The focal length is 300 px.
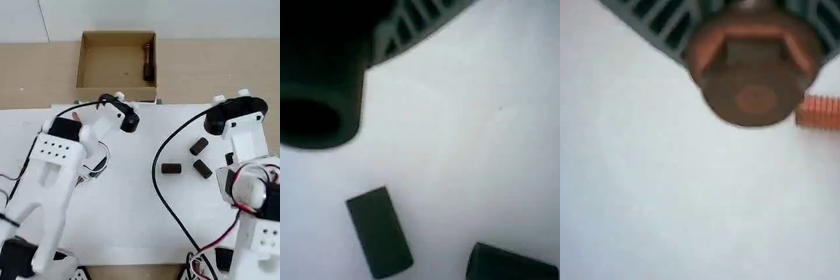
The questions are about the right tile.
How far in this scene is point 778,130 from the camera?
208mm

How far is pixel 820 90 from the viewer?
0.204 metres

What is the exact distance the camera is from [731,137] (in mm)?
206

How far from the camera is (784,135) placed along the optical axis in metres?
0.210

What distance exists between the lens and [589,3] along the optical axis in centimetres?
16.8

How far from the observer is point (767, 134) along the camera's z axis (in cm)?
20.8

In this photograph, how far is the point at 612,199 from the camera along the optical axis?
0.209 metres

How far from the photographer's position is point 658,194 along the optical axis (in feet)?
0.696

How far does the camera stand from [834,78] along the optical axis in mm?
202
